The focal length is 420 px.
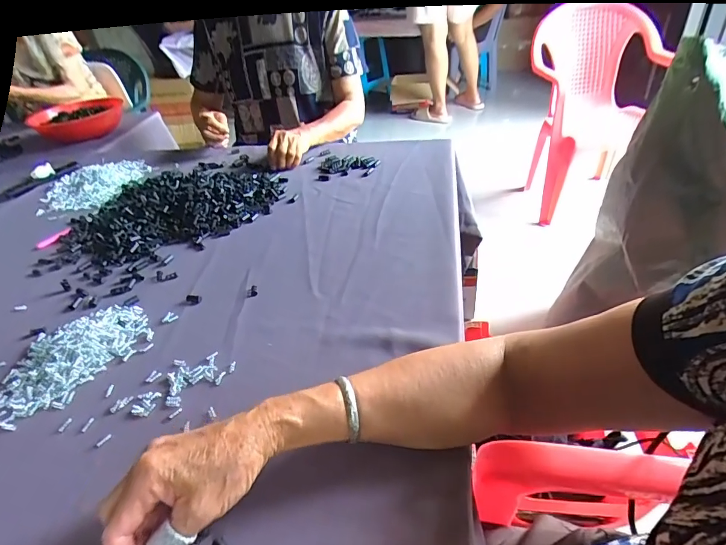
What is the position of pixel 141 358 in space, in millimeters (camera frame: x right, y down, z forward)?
(-252, 98, 484)

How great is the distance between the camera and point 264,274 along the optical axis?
1.929 ft

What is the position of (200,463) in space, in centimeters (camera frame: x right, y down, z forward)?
(-11.2, 13.3, 29.4)

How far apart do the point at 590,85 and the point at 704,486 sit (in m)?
1.759

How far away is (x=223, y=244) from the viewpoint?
0.659m

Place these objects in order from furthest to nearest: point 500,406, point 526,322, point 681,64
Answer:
point 526,322, point 681,64, point 500,406

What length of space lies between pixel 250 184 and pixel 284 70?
365 millimetres

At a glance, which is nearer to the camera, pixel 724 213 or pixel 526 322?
pixel 724 213

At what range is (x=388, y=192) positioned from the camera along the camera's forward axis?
748mm

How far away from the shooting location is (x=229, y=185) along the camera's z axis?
77.0cm

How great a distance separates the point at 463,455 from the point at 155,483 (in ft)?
0.762

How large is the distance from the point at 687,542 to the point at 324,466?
243 millimetres

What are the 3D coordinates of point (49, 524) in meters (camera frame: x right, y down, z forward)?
(-0.259, 0.208, 0.350)

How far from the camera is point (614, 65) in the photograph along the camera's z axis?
161.6cm

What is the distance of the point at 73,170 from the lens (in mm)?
955

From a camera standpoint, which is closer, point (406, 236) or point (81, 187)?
point (406, 236)

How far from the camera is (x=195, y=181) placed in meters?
0.775

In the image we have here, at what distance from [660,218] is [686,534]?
0.793 m

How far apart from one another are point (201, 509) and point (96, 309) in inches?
14.65

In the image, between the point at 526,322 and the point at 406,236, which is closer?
the point at 406,236

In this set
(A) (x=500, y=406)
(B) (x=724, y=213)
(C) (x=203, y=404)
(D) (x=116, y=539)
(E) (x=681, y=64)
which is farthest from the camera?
(B) (x=724, y=213)

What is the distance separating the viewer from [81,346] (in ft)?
1.568

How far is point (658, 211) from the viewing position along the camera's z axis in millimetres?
844
